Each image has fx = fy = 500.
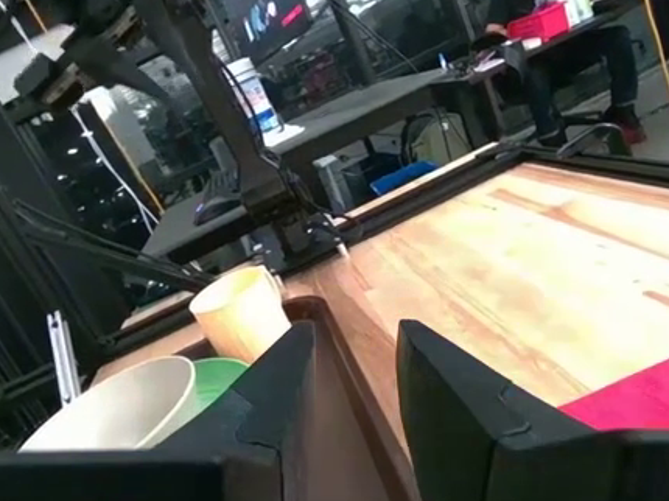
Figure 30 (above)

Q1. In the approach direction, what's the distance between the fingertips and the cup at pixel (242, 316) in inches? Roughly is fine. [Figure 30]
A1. Roughly 14in

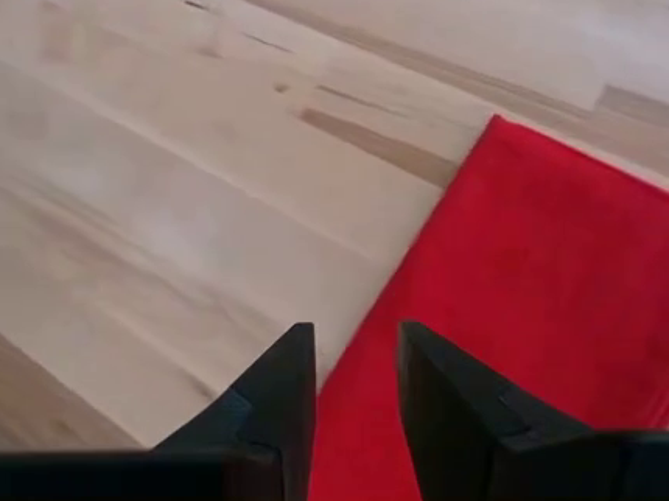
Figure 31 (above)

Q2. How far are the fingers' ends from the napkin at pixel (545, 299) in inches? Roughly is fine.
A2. Roughly 5in

